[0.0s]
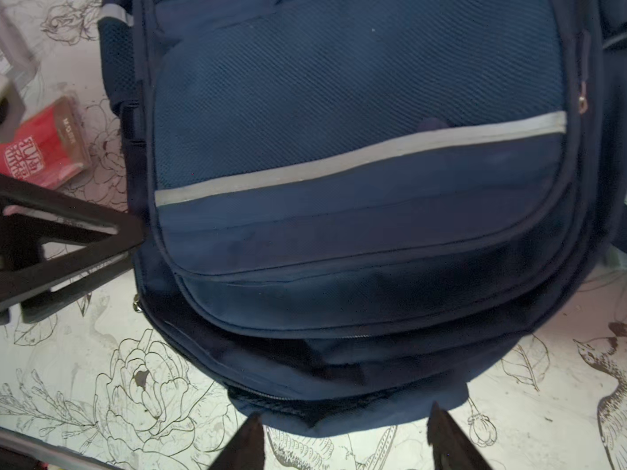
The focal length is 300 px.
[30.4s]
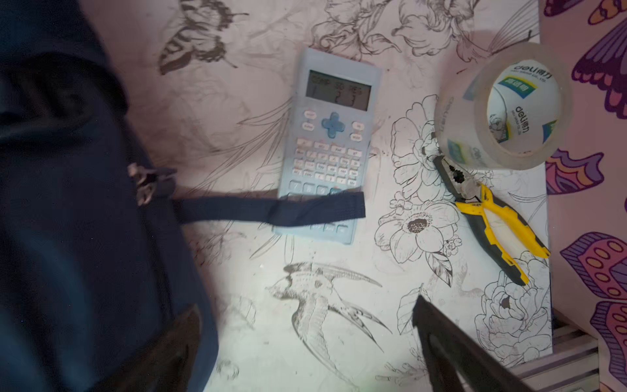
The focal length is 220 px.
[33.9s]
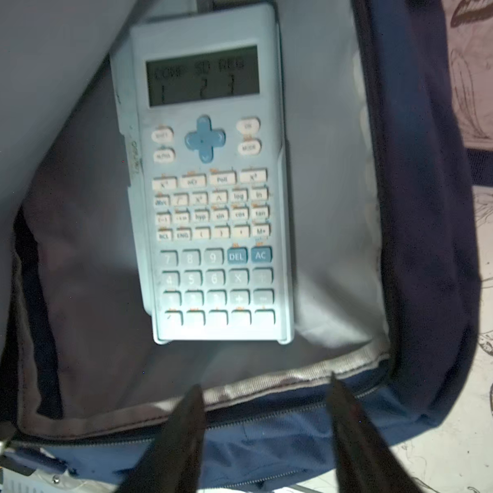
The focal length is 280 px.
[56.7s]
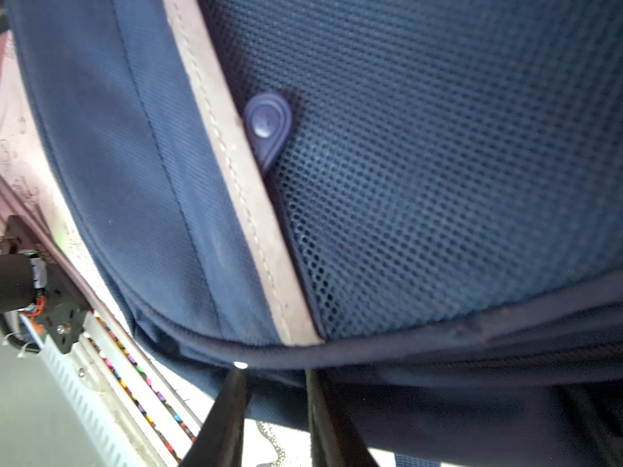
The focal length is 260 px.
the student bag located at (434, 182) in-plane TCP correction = 3.4 cm right; 7.1 cm up
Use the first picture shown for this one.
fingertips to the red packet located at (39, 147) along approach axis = 24.2 cm
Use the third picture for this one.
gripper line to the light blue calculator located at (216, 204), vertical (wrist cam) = 3.8 cm up
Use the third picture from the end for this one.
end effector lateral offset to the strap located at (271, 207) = 3.2 cm left
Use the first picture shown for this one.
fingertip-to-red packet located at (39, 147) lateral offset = 29.1 cm left
